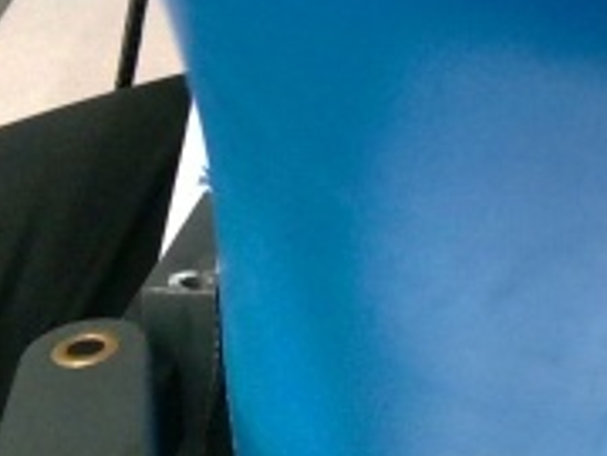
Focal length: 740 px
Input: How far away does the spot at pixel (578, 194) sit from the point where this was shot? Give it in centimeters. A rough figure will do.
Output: Estimated at 5 centimetres.
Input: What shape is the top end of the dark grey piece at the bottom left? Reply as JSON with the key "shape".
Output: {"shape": "rounded"}
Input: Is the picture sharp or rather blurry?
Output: It is rather blurry, with soft edges and little fine detail.
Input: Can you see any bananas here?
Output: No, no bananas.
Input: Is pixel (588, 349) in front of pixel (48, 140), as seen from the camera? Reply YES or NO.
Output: YES.
